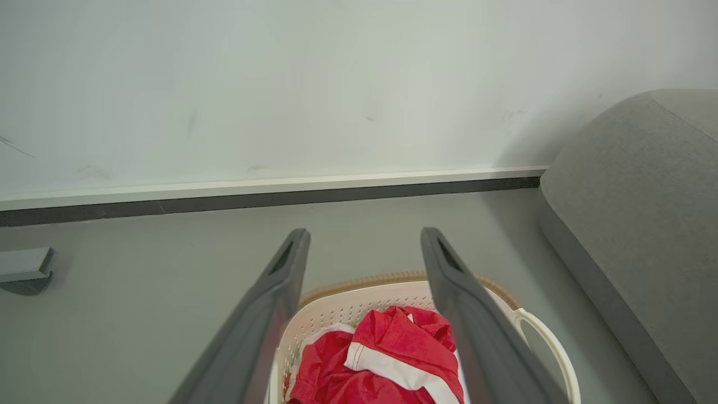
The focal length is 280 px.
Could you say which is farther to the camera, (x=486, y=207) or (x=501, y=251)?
(x=486, y=207)

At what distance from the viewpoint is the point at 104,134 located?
394 millimetres

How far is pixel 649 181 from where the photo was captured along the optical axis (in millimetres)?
363

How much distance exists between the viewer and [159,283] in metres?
0.438

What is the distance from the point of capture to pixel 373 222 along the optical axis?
57.6 cm

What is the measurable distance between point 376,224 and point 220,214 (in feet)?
1.027

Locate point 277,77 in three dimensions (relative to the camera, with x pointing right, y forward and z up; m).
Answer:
(-0.117, 0.390, 0.195)

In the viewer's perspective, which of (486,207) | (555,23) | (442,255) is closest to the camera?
(442,255)

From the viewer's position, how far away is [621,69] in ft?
1.624

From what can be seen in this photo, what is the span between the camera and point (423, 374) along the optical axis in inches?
12.15

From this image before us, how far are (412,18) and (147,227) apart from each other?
1.859 ft

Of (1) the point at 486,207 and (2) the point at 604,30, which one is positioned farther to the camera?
(1) the point at 486,207

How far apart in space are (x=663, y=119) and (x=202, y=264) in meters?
0.740

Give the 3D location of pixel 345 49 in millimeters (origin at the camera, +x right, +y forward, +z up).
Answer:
(-20, 380, 230)

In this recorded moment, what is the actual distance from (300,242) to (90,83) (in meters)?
0.451

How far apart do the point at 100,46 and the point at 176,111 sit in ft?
0.355

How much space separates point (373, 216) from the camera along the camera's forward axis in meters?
0.587

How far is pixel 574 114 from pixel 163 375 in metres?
0.862

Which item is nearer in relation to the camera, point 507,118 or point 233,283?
point 233,283

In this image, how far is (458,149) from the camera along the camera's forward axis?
570mm

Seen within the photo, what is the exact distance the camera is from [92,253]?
1.482ft

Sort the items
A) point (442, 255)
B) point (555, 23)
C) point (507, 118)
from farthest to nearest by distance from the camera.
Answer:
point (507, 118) → point (555, 23) → point (442, 255)

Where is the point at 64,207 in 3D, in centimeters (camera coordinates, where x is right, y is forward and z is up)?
(-52.1, 45.6, 1.1)
